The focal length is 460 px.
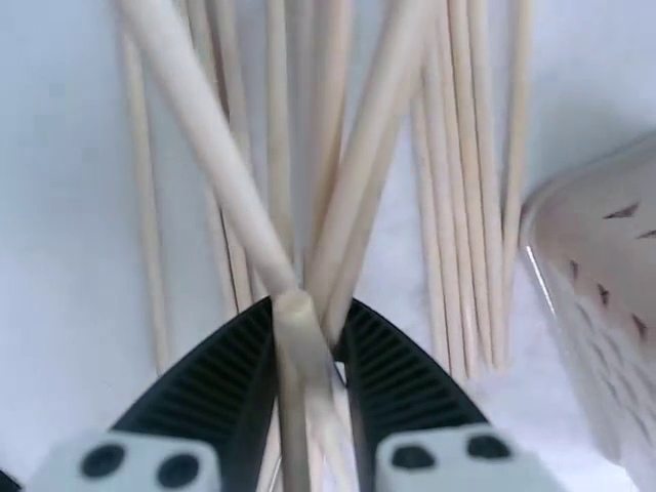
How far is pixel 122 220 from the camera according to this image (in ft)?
0.58

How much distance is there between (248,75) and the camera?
162mm

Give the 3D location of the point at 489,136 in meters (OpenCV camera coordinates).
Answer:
(0.060, -0.037, 0.169)

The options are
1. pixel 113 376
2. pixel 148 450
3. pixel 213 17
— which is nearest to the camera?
pixel 148 450

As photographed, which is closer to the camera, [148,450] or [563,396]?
[148,450]

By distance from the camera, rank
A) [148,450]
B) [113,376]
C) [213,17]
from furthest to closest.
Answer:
[113,376], [213,17], [148,450]

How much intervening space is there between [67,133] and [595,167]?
0.19 m

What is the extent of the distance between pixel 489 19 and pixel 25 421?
0.819ft

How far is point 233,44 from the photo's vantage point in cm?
15.8

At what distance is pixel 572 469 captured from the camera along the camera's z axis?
220mm

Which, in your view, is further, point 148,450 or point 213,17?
point 213,17

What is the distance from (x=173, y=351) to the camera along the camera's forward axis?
0.20 m

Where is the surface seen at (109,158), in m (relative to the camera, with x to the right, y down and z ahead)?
(-0.078, -0.029, 0.170)

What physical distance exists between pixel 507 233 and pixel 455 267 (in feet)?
0.08

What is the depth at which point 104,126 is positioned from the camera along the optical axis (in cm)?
16.7

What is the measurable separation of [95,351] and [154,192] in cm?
7.5

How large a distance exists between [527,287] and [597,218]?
45 millimetres

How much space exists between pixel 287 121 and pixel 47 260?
0.358 feet

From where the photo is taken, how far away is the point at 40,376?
0.20m

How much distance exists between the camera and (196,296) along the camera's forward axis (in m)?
0.19

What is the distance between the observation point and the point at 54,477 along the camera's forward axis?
7.0 cm

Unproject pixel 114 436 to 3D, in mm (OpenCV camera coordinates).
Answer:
(-35, 33, 78)
